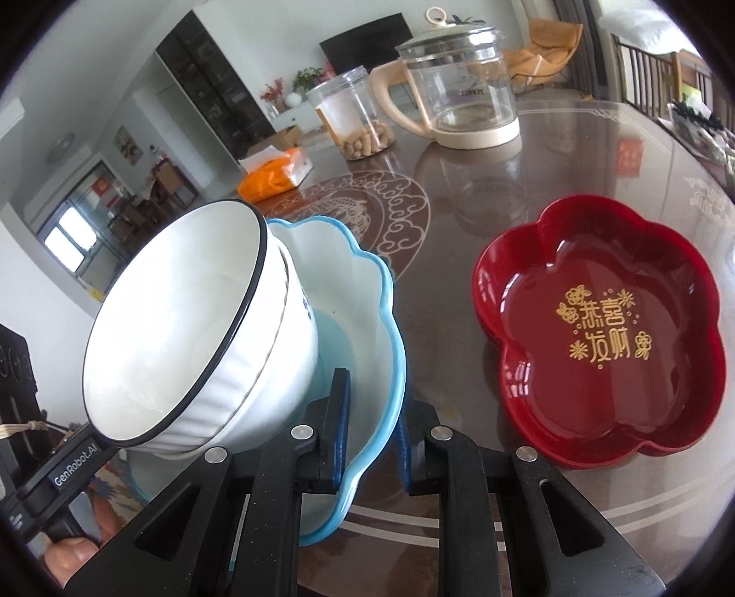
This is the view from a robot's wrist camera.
Query: The spot at (234, 76) is how far from the camera in cm?
Result: 213.9 cm
Query: How far into the scene is the spot at (472, 255), counting from the camera in cm?
Result: 23.5 cm
Query: Depth of the spot at (232, 154) from the viewer in cm?
Result: 301.6 cm
Query: I need to know which is nearer the camera, the spot at (436, 508) or the spot at (591, 408).
Result: The spot at (591, 408)
Query: Calculate the distance from the spot at (228, 84) to the spot at (436, 508). In cm, please.
Result: 369.1 cm
Query: Which is farther out, the spot at (584, 322) or the spot at (228, 84)?
Result: The spot at (228, 84)
